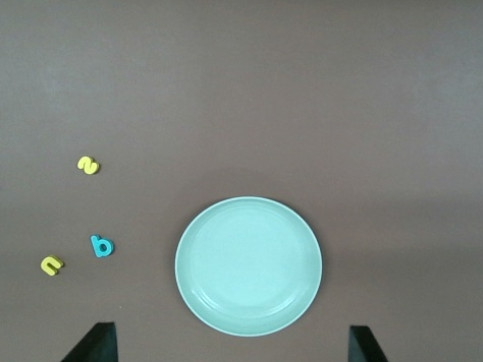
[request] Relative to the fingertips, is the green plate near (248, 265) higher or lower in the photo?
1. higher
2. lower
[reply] 1. higher
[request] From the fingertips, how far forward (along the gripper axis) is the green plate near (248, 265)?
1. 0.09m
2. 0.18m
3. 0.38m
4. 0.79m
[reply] 3. 0.38m
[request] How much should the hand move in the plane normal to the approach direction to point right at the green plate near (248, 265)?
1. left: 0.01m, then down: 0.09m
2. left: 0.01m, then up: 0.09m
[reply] 1. left: 0.01m, then down: 0.09m
